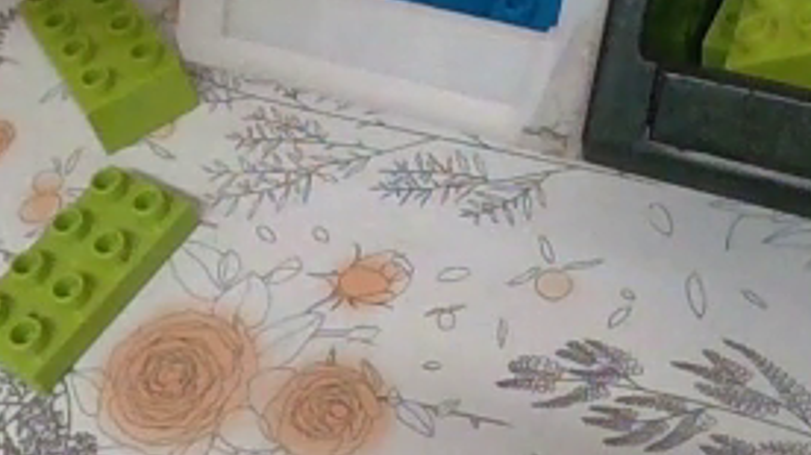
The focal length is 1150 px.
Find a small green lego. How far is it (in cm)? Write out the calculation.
Position in the image: (107, 48)
Opposite edges: (65, 79), (154, 23)
Span in pixels = √((154 − 65)² + (79 − 23)²) = 105 px
Actual span ≈ 3.2 cm
Depth = focal length × actual span / span in pixels = 1150 × 3.2 / 105 = 35.0 cm
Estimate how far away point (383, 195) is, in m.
0.32
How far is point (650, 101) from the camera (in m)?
0.27
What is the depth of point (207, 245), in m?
0.32
